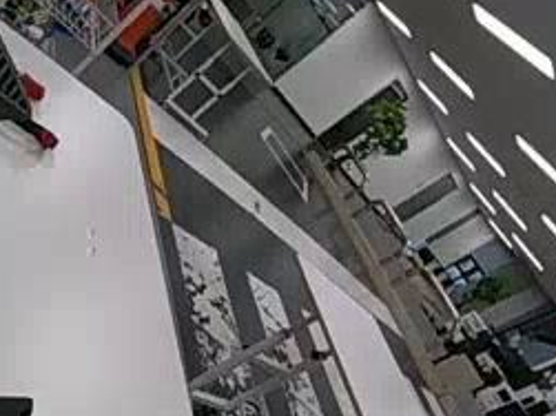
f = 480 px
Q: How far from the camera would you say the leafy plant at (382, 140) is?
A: ~7.63 m
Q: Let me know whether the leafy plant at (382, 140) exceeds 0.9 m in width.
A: no
